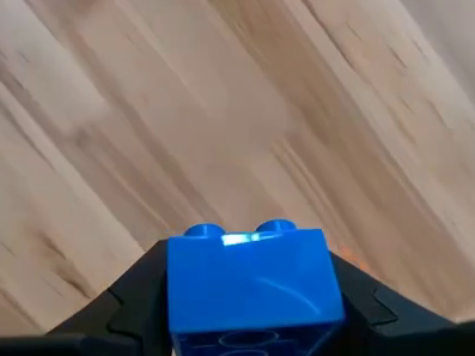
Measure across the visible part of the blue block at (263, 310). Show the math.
Actual span ≈ 3.1 cm
Edges: (168, 310), (343, 310)
Span in pixels = 343 - 168 = 175 px
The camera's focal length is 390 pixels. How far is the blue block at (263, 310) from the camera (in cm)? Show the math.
Distance = focal length * actual span / span in pixels = 390 * 3.1 / 175 = 6.9 cm
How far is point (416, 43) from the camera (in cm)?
23.9
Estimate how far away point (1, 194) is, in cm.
25.5
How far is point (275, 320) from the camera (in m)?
0.069
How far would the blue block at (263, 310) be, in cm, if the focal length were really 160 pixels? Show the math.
Distance = focal length * actual span / span in pixels = 160 * 3.1 / 175 = 2.8 cm
